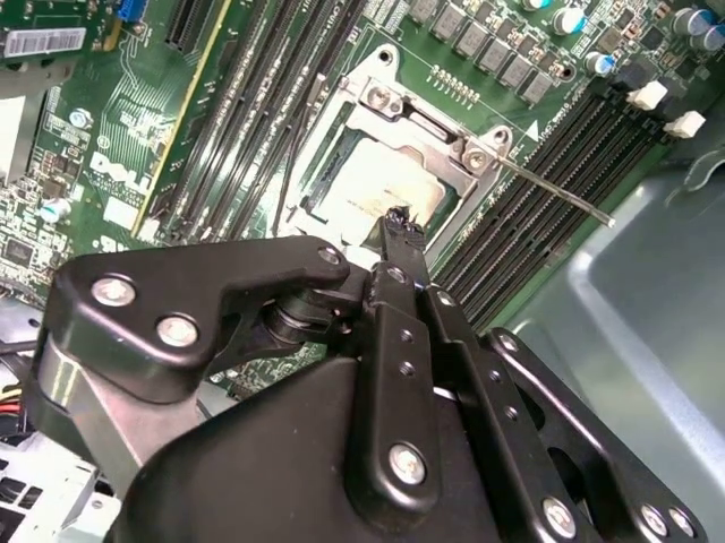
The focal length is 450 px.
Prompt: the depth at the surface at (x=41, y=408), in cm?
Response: Roughly 7.5 centimetres.

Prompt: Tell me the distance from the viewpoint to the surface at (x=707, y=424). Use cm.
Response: Roughly 12.6 centimetres.

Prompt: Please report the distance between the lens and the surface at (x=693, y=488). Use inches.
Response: Roughly 4.8 inches.

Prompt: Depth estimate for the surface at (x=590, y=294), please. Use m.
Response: Roughly 0.191 metres.

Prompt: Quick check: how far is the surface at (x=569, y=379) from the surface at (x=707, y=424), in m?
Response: Roughly 0.053 metres.

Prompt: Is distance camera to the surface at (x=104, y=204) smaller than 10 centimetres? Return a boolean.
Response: False

